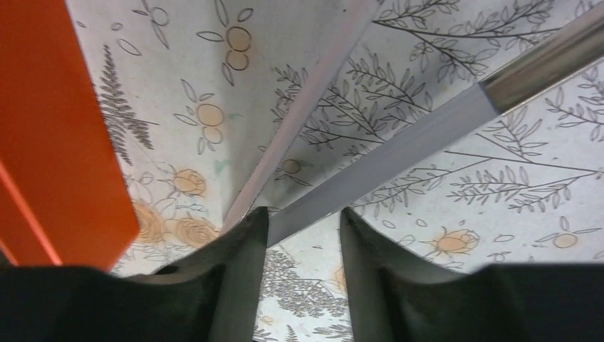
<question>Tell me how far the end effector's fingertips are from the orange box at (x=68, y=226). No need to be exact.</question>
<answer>About 106 millimeters.</answer>
